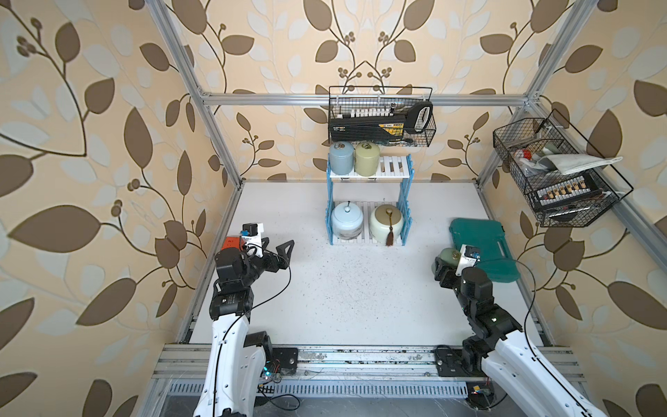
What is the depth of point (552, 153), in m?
0.77
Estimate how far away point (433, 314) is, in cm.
84.7
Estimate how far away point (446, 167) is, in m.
1.19
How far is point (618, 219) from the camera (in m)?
0.61
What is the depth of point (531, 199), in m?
0.74
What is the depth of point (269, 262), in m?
0.69
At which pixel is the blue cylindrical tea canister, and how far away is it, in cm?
(342, 153), 81.2 cm
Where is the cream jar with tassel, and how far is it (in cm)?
(386, 220), 93.7 cm
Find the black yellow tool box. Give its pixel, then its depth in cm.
(377, 128), 84.0 cm
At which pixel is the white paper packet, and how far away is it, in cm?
(566, 164), 65.1 cm
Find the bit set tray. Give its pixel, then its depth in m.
(584, 186), 0.659 m
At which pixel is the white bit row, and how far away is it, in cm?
(372, 112), 84.4 cm
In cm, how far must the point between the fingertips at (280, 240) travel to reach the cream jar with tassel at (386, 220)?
38.5
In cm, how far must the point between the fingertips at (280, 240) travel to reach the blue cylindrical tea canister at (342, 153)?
33.3
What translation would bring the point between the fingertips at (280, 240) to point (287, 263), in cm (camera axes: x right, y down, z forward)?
3.7, 5.2, -7.7
